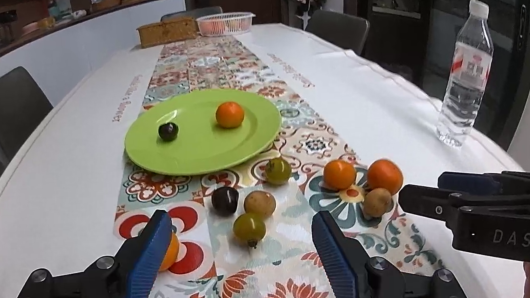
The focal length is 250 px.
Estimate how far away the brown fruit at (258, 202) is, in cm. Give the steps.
True size: about 2.8 cm
Edges: (245, 197), (274, 209)
Size in pixels = sqrt((274 - 245)^2 + (209 - 197)^2) = 31 px
Distance = focal length * true size / size in pixels = 250 * 2.8 / 31 = 22.6 cm
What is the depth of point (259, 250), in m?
0.198
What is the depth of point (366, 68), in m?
0.553
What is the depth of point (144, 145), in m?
0.317
